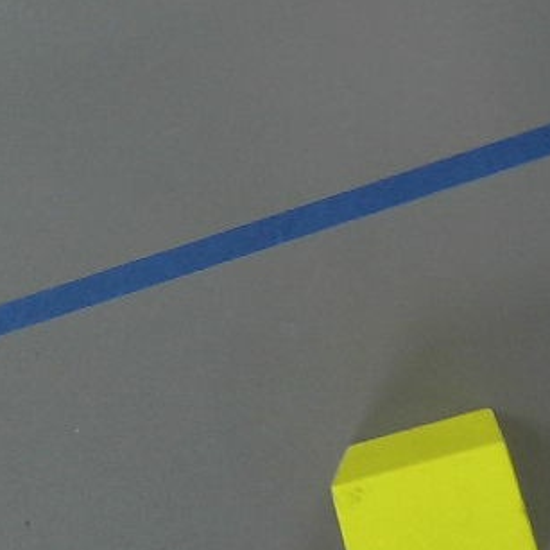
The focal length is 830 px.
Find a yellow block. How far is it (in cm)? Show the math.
Pixel: (438, 513)
Edges: (345, 546), (521, 498)
Size in the image = √((521 - 345)² + (546 - 498)²) = 182 px
Real size ≈ 4.8 cm
Distance from the camera = focal length × real size / size in the image = 830 × 4.8 / 182 = 21.9 cm
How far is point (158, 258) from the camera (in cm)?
28.3
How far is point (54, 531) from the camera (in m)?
0.28
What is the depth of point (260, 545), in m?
0.27
